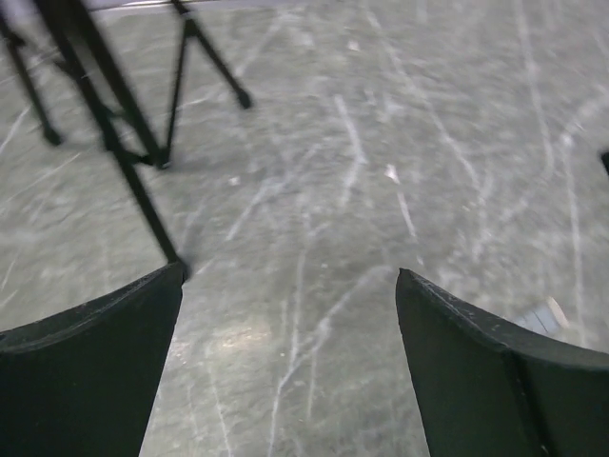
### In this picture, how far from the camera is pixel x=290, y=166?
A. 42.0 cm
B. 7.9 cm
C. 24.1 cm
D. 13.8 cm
A. 42.0 cm

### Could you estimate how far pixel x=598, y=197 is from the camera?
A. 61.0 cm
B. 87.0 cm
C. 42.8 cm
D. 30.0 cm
C. 42.8 cm

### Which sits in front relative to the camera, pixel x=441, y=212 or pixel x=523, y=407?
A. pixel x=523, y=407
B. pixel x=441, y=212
A. pixel x=523, y=407

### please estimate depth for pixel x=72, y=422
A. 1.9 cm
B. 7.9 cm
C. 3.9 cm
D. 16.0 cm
B. 7.9 cm

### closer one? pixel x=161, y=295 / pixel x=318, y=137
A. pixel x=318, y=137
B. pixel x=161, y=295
B. pixel x=161, y=295

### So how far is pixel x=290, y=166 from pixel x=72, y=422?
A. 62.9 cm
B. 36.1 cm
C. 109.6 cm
B. 36.1 cm

